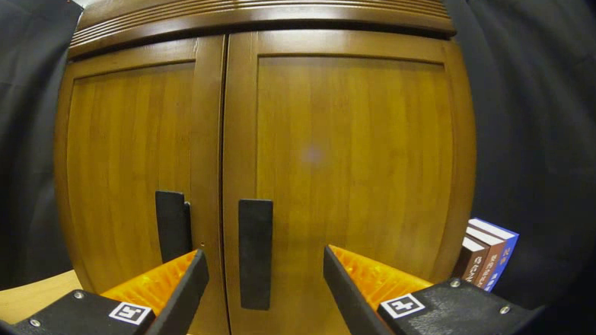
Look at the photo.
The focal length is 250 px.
Given point <227, 314> and the wooden shoe cabinet at <259, 9>, return the one farther from the camera.
Answer:
point <227, 314>
distance camera point <363, 204>
(Unit: millimetres) Leave out the unit.
Answer:
251
Report the depth value at point <435, 137>. (Unit: millimetres) Leave out the unit.
Answer:
242
What is the Euclidean distance between point <354, 82> and the wooden shoe cabinet at <259, 9>? (Unit: millimetres) Leave out the unit.
Answer:
142
